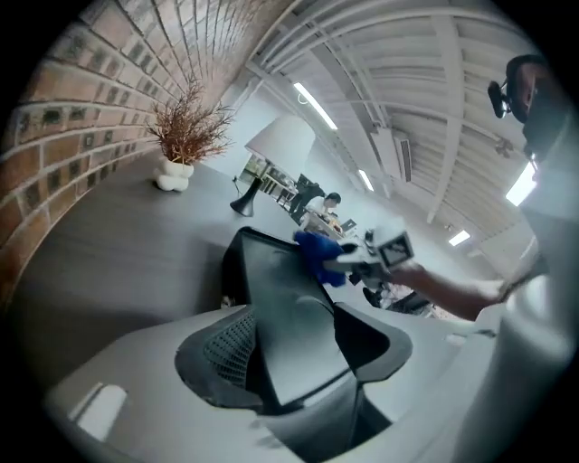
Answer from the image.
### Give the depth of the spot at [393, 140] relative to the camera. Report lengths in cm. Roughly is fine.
Roughly 188 cm from the viewpoint.

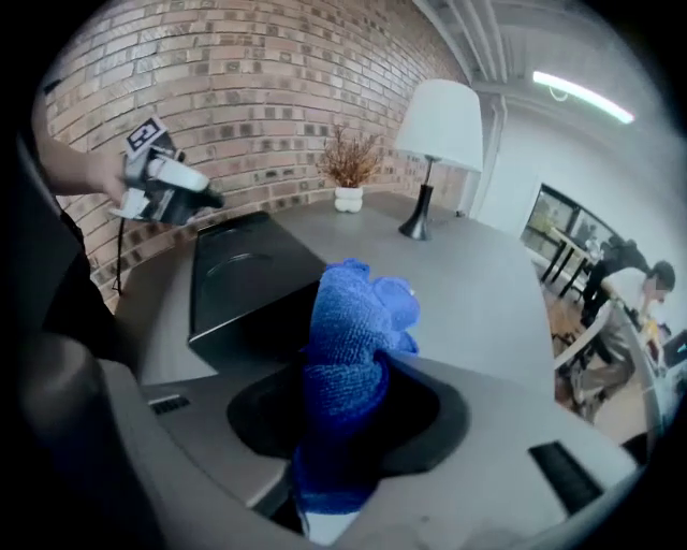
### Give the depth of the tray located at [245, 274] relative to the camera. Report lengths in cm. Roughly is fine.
Roughly 15 cm from the viewpoint.

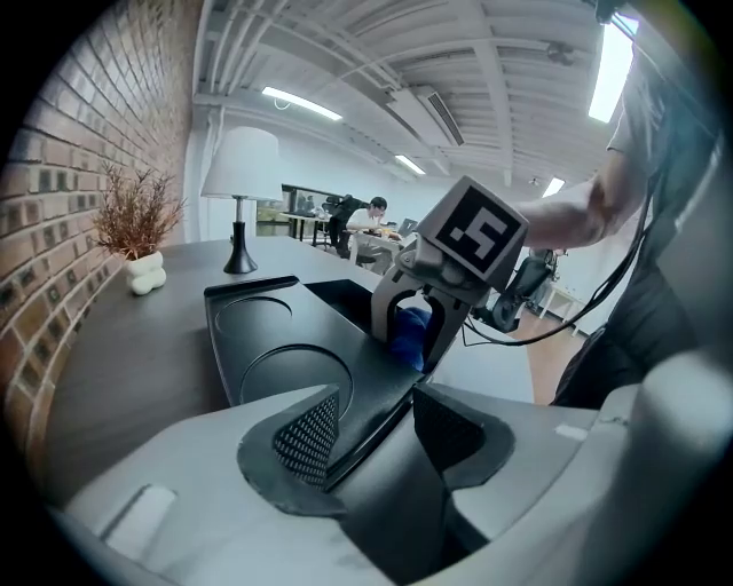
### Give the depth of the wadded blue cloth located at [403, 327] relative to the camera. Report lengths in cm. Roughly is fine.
Roughly 19 cm from the viewpoint.

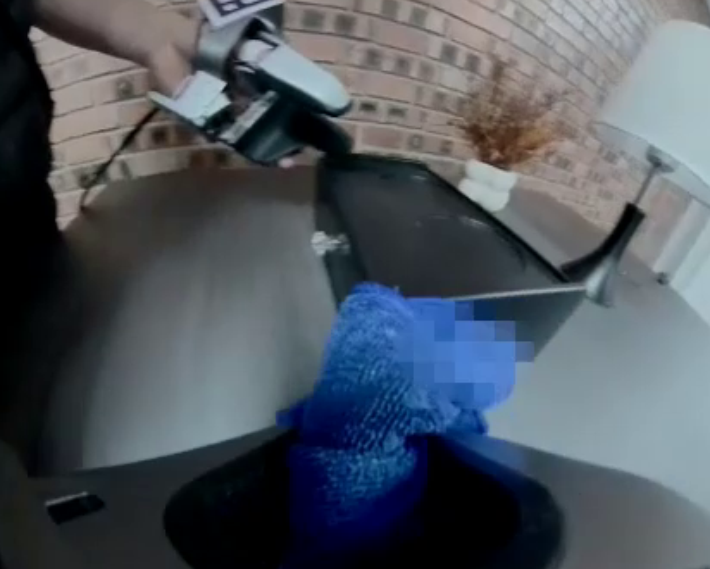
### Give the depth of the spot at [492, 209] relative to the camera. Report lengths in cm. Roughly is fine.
Roughly 45 cm from the viewpoint.

